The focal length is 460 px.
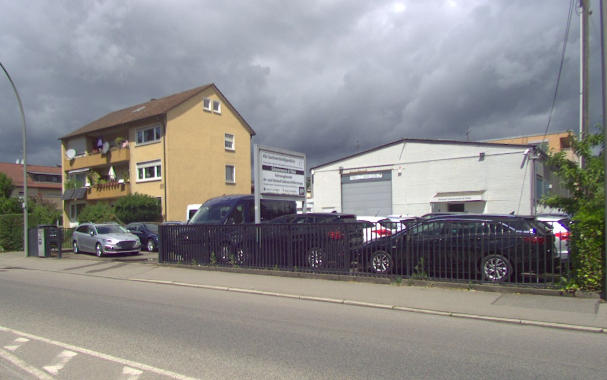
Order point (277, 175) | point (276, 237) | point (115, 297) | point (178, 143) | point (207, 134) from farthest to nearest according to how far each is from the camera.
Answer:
point (207, 134), point (178, 143), point (277, 175), point (276, 237), point (115, 297)

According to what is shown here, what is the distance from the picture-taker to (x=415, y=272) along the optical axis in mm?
10303

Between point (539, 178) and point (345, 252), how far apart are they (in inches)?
905

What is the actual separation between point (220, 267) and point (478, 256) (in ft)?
24.5

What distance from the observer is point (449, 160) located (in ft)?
101

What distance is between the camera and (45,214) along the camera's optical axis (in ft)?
106

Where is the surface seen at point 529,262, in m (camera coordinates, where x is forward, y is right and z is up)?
(9.75, 4.54, -1.43)

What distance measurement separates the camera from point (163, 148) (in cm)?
3291

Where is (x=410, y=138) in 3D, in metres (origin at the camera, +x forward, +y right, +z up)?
(32.30, 7.16, 3.32)

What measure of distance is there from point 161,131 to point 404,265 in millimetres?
26544

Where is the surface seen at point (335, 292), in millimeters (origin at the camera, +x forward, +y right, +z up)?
(9839, 674, -2120)

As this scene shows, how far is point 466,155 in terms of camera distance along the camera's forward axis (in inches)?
1194

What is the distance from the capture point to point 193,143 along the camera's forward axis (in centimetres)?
3521

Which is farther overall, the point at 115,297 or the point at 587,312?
the point at 115,297

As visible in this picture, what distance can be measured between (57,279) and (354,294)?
895cm

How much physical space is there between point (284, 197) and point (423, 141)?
63.3 ft

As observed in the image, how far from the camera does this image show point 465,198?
94.2 ft

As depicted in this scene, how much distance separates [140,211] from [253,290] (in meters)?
22.8

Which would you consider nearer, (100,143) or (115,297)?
(115,297)

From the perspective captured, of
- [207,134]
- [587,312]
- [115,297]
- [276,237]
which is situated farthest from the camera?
[207,134]

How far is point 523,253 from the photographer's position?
394 inches

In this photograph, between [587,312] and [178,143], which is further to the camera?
[178,143]

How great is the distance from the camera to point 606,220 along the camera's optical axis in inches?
342
